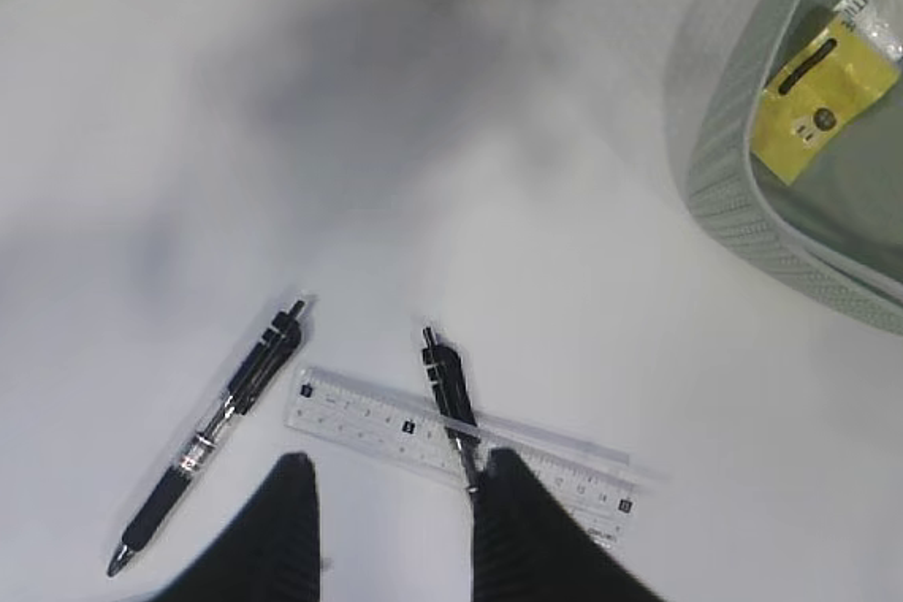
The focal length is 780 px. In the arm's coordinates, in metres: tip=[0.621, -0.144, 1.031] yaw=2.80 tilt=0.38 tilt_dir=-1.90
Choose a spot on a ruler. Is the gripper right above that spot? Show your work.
Ruler: pixel (366, 419)
Spot straight below the gripper: (385, 340)
Gap right in the picture ≈ -0.008 m
Gap up in the picture ≈ -0.036 m
Picture right, in the arm's axes = (cos(yaw), sin(yaw)) = (cos(2.80), sin(2.80)) = (-0.942, 0.335)
Picture up, in the arm's axes = (-sin(yaw), cos(yaw)) = (-0.335, -0.942)
Move = gap right × picture right + gap up × picture up = -0.008 × (-0.942, 0.335) + (-0.036) × (-0.335, -0.942) = (0.020, 0.031) m
Target = tip + move = (0.621, -0.144) + (0.020, 0.031) = (0.641, -0.113) m
Distance to move = √(0.020² + 0.031²) = 0.037 m
Lined up (within 0.02 m)? 0.037 ≥ 0.02, so no
